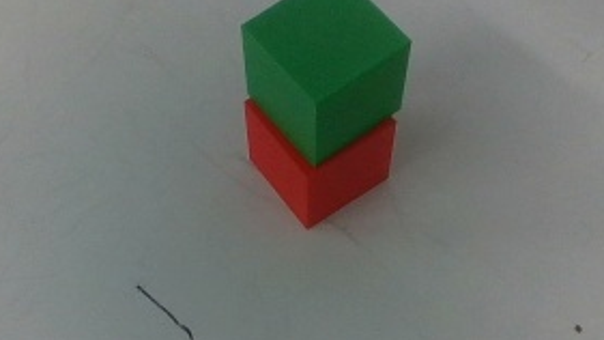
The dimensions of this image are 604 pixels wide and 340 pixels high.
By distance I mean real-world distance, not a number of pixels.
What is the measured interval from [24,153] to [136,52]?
0.082 meters

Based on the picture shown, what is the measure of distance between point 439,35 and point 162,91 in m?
0.149

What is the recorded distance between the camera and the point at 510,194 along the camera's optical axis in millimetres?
477

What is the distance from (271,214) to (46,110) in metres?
0.132

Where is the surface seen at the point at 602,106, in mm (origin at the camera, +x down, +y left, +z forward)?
(-31, -151, 504)

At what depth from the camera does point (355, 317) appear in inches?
17.41

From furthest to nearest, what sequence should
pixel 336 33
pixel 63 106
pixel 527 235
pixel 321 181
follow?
pixel 63 106 → pixel 527 235 → pixel 321 181 → pixel 336 33

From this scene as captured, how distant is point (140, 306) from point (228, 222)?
2.34 inches

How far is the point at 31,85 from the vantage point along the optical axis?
50.7 centimetres

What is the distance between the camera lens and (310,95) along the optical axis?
0.379 meters

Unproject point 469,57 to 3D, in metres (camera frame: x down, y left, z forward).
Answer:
(-0.058, -0.087, 0.519)

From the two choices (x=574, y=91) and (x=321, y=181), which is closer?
(x=321, y=181)

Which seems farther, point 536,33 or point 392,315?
point 536,33

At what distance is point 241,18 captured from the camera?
0.530 meters

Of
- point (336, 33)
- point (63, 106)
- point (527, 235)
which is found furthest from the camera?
point (63, 106)

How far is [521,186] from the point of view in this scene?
479mm

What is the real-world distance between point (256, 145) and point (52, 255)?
111mm

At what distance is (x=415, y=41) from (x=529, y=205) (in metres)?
0.110

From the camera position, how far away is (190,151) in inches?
19.16

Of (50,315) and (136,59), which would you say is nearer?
(50,315)

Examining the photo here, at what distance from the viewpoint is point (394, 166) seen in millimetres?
484

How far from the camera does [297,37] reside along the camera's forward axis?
0.393 meters

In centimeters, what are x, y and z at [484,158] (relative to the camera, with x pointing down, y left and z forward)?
(-0.5, -9.0, 48.7)
